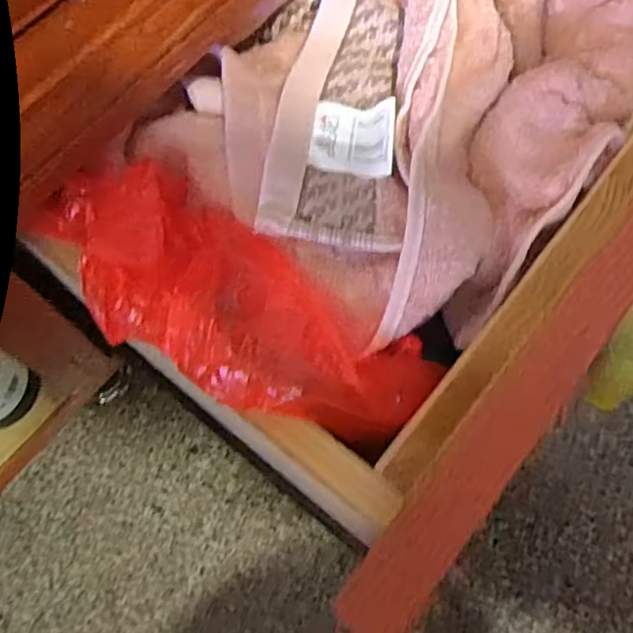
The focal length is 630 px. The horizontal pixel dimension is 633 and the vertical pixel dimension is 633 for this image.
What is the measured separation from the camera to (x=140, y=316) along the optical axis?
22.6 cm

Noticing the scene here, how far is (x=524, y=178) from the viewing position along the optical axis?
28.7cm

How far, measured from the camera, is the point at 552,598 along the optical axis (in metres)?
0.506

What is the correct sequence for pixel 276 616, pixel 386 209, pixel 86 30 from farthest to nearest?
pixel 276 616 → pixel 386 209 → pixel 86 30

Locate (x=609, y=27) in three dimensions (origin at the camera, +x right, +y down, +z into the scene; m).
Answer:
(0.154, -0.152, 0.333)

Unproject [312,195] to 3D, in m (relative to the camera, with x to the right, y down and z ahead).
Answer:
(-0.001, -0.051, 0.267)

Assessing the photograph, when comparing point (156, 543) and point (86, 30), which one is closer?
point (86, 30)

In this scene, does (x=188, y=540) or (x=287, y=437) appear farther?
(x=188, y=540)

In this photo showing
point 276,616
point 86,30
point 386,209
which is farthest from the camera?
point 276,616

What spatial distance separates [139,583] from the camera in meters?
0.521

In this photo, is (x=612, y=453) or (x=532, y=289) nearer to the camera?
(x=532, y=289)

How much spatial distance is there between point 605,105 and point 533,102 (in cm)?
4.3

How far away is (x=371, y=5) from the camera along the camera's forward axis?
323 mm

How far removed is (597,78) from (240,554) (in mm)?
432

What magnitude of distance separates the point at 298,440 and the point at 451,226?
106 millimetres

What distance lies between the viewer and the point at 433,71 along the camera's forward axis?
11.23 inches

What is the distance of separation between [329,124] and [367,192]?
41 millimetres

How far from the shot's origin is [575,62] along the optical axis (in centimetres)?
31.6

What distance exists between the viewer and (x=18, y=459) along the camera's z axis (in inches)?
16.22

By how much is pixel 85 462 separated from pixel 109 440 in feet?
0.087

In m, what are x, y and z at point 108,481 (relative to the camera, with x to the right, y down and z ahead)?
(-0.182, 0.145, 0.553)

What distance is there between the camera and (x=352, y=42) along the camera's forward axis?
31.7 cm

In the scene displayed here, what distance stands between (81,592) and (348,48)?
0.464 metres
